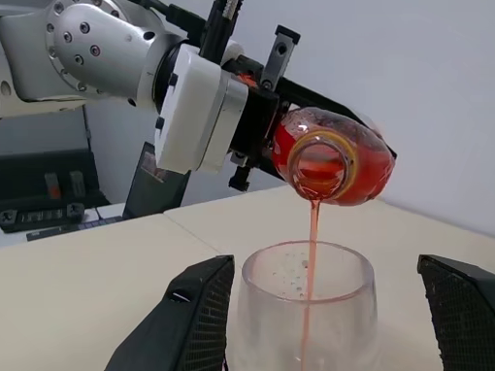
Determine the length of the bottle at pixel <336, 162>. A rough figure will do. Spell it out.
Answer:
Fifty-nine millimetres
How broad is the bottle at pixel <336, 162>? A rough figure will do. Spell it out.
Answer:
Forty-one millimetres
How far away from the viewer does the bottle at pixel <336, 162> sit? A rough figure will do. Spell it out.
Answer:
One hundred seventy-one millimetres
